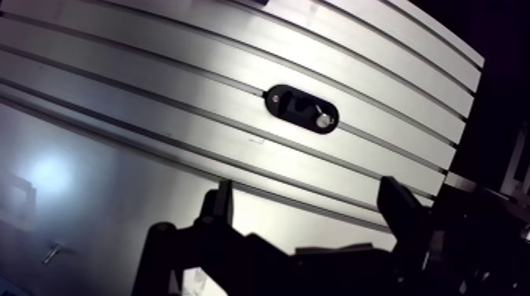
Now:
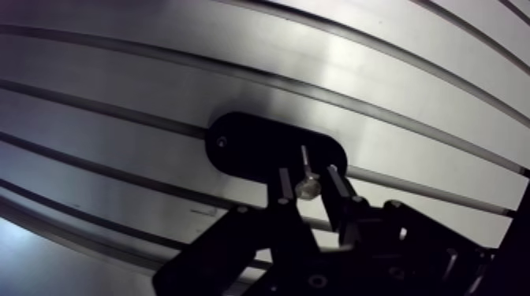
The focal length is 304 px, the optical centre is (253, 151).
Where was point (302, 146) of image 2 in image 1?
[316, 105]
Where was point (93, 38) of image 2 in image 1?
[202, 30]
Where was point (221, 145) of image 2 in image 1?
[274, 100]
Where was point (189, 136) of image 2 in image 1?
[255, 95]
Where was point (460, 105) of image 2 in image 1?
[404, 94]
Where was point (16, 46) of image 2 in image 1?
[140, 23]
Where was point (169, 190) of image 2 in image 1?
[236, 126]
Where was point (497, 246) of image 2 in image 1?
[435, 194]
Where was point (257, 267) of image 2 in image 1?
[282, 182]
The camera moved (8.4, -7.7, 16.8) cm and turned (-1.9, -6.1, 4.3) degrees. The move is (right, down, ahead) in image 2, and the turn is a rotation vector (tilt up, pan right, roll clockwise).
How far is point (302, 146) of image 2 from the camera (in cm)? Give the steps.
Same point in image 1: (316, 105)
Lens distortion: small
With the camera's turn undone = (316, 105) rotated by (1.9, 6.1, -4.3) degrees = (347, 87)
Parallax in y = 87 − 146 = -59 px
Pixels from centre = 87 − 151 = -64 px
Depth = (focal length × move down − pixels from centre × move ahead) / parallax = (304 × (-7.7) − (-64) × 16.8) / (-59) = (-2340.8 − (-1075.2)) / (-59) = -1265.6 / (-59) = 21.5 cm
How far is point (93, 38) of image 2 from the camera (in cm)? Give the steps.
Same point in image 1: (202, 30)
Lens distortion: too large to triangulate
Estimated depth ≈ 20.0 cm
